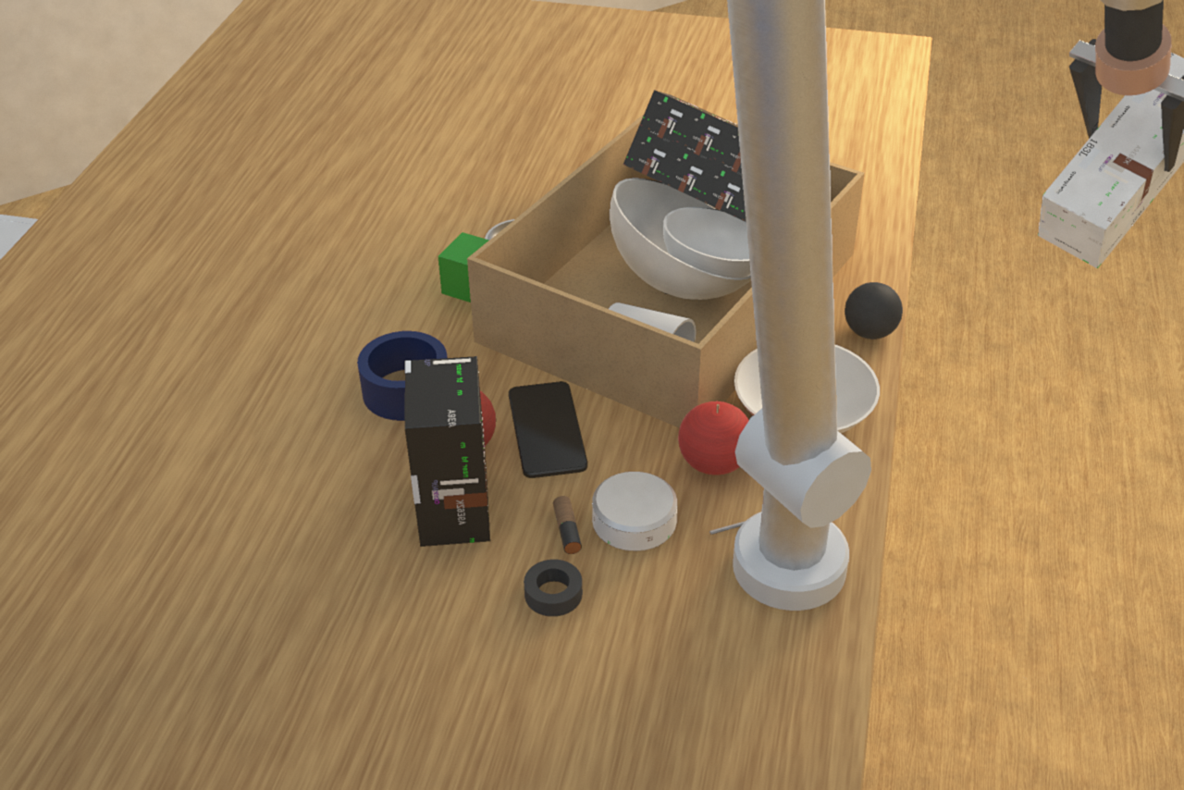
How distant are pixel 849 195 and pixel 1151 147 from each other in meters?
0.44

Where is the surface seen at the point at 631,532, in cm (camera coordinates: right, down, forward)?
(3.8, 13.4, 135.6)

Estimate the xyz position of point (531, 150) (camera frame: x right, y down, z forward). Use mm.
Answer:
(-85, -345, 1955)

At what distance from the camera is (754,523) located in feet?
4.46

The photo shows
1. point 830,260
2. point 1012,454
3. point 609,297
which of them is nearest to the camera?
point 830,260

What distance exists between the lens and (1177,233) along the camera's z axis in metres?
3.34

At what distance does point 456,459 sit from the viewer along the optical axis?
1.31m

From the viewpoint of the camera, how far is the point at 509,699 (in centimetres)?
124.5

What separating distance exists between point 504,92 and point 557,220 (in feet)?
1.55

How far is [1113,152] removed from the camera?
50.20 inches

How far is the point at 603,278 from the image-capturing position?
1718 millimetres

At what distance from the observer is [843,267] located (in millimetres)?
1736

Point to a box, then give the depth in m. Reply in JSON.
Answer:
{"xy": [690, 153], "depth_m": 1.649}

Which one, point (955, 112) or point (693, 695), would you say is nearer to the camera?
point (693, 695)

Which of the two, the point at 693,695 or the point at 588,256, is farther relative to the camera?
the point at 588,256

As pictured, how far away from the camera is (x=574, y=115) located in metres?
2.03

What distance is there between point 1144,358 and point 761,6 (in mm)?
2361

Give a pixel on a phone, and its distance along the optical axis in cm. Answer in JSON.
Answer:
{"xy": [547, 430], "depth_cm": 150.2}

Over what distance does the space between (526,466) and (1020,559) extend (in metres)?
1.41
